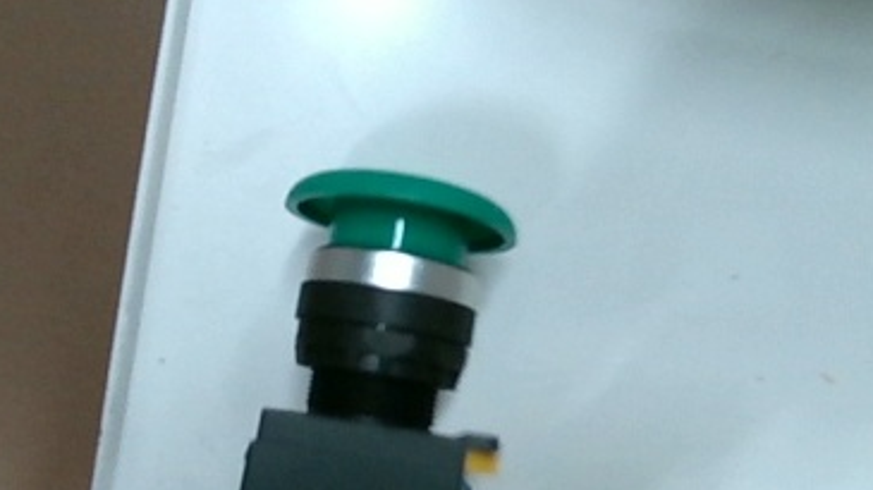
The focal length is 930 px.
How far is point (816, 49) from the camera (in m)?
0.231
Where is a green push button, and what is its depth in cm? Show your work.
Position in the image: (424, 218)
Opposite edges: (290, 196), (514, 234)
Apparent size = sqrt((514 - 290)^2 + (234 - 196)^2) = 227 px
True size: about 4.4 cm
Distance from the camera = focal length * true size / apparent size = 930 * 4.4 / 227 = 18.0 cm
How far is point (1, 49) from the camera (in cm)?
25.1
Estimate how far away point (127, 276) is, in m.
0.244
